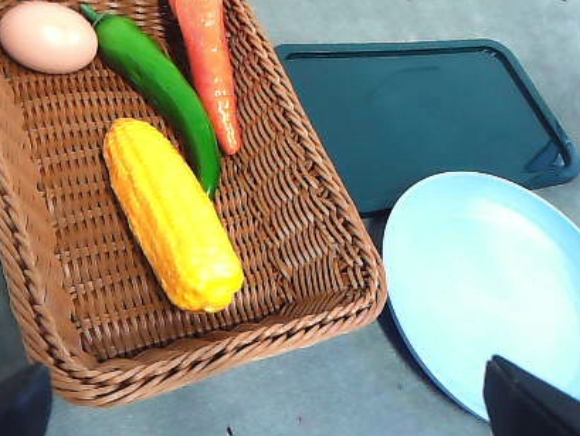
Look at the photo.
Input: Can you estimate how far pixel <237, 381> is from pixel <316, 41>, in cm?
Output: 31.3 centimeters
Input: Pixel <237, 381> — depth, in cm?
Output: 37.2 centimeters
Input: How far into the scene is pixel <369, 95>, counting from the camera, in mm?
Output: 540 millimeters
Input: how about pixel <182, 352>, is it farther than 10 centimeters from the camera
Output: yes
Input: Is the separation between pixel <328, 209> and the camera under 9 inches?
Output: no
